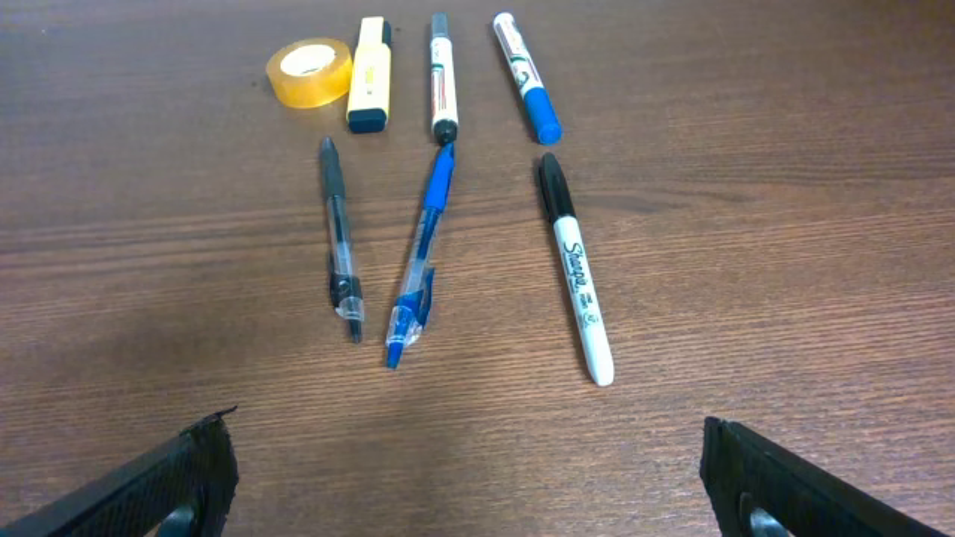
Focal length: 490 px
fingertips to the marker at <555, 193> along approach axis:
18 cm
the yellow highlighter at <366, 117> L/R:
left
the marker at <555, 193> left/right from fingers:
right by 4 cm
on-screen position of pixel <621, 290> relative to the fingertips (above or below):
above
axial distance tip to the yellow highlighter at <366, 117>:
24 cm
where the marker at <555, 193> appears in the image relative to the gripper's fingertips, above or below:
above
